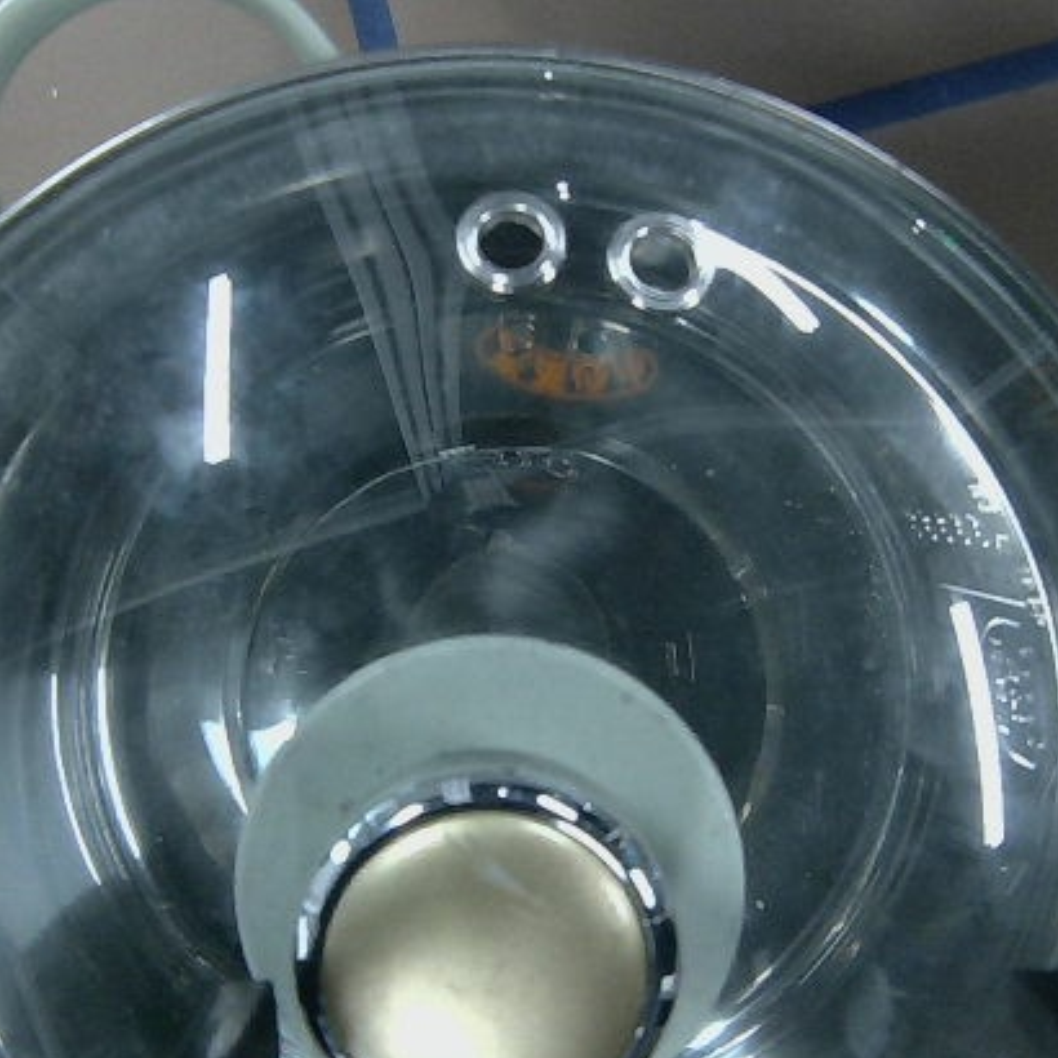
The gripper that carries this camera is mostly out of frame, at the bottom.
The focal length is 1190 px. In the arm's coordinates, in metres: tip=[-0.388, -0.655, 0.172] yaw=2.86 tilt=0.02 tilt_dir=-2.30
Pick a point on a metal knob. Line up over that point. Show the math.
Metal knob: at (491, 958)
Where the gripper would land: (633, 1008)
Gap right in the picture: about -0.018 m
Gap up in the picture: about 0.017 m
Picture right, in the arm's axes = (cos(yaw), sin(yaw)) = (cos(2.86), sin(2.86)) = (-0.961, 0.278)
Picture up, in the arm's axes = (-sin(yaw), cos(yaw)) = (-0.278, -0.961)
Move = gap right * picture right + gap up * picture up = -0.018 * (-0.961, 0.278) + 0.017 * (-0.278, -0.961) = (0.013, -0.021) m
New position = tip + move = (-0.388, -0.655) + (0.013, -0.021) = (-0.375, -0.676) m
Length of the move = sqrt(0.013^2 + (-0.021)^2) = 0.025 m
Lined up before the move (within 0.02 m)? 0.025 >= 0.02, so no
